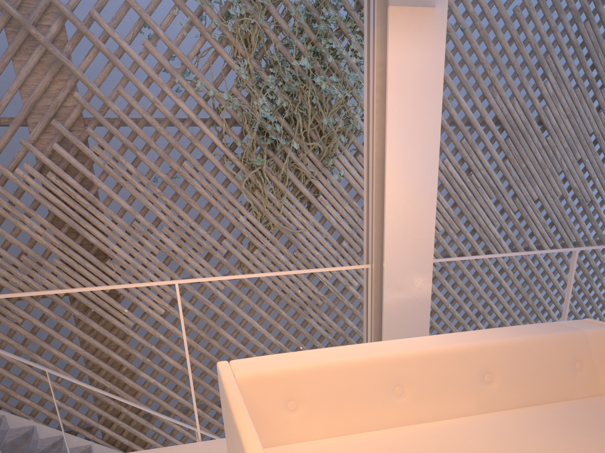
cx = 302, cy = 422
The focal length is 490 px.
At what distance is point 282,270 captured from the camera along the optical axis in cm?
284

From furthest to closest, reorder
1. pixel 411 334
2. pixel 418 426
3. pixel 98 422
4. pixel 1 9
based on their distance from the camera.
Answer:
pixel 98 422
pixel 1 9
pixel 411 334
pixel 418 426

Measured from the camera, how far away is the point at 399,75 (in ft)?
3.87

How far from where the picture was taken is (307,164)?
100 inches

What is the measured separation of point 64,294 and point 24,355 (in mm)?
1771

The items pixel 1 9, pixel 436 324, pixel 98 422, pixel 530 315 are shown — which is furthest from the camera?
pixel 530 315

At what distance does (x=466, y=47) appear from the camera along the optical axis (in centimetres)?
391

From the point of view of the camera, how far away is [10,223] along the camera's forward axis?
3.61 metres

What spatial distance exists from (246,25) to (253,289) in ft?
4.06

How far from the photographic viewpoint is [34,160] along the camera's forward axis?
3.50 meters

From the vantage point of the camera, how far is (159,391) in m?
2.90

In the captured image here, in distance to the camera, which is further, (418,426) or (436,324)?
(436,324)

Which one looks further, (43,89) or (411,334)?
(43,89)

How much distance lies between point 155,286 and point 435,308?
1.83m

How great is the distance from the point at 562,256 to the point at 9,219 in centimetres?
350

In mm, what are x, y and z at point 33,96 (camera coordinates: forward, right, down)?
(2207, -1222, -1479)

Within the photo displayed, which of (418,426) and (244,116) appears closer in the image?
(418,426)

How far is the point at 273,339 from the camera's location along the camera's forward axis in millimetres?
2974

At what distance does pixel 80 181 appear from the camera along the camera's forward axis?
239cm

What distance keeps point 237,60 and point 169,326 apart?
1357 mm

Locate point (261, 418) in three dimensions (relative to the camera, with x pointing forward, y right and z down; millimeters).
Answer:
(1001, -85, -6)

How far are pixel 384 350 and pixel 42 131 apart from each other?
2191 millimetres

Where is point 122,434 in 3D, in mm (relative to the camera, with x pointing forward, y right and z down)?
(2934, -1090, 77)
